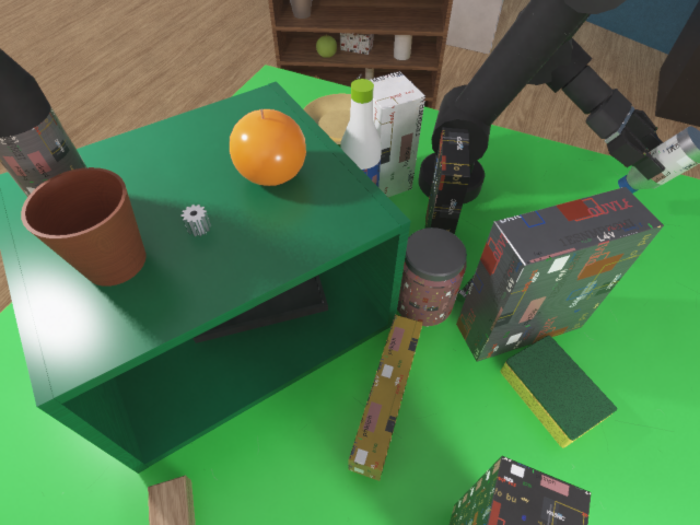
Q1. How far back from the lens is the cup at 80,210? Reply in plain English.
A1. Approximately 423 millimetres.

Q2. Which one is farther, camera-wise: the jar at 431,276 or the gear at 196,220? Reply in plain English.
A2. The jar.

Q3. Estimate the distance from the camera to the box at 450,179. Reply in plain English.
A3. The camera is 579 millimetres from the box at 450,179.

